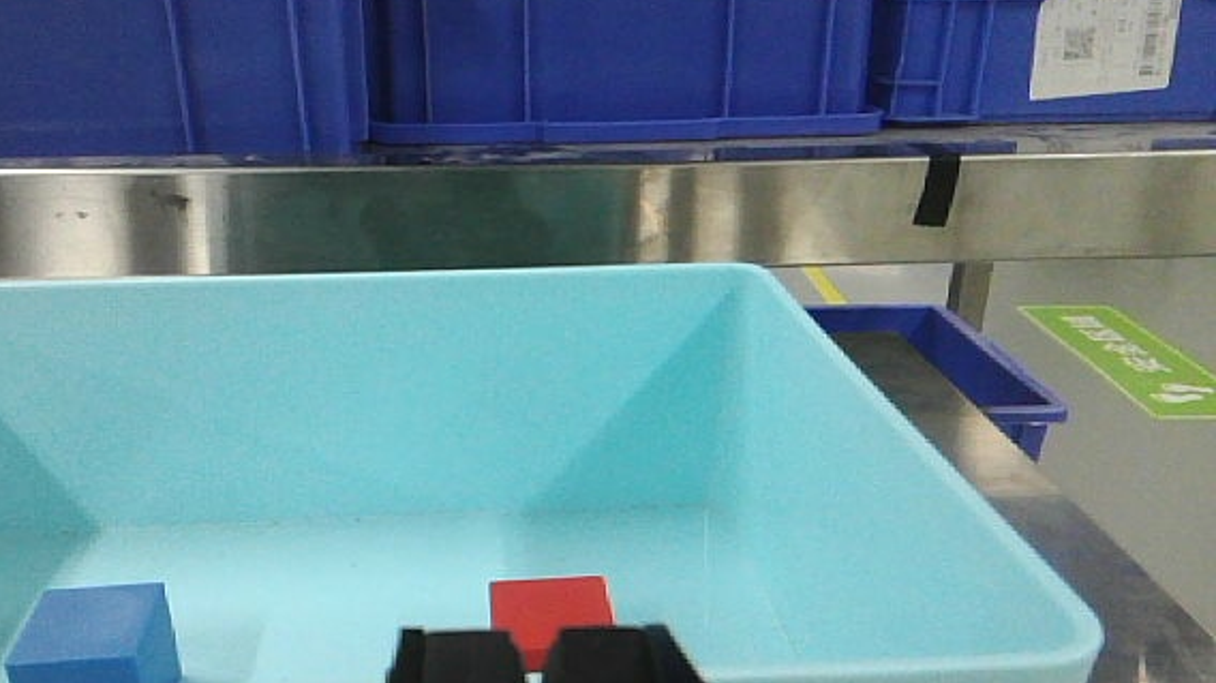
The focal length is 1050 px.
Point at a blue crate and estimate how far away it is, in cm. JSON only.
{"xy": [510, 35], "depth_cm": 70.6}
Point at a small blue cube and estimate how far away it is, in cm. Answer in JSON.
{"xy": [90, 641], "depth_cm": 29.3}
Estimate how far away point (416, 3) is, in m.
0.70
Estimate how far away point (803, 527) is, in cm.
33.3
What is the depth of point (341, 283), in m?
0.38
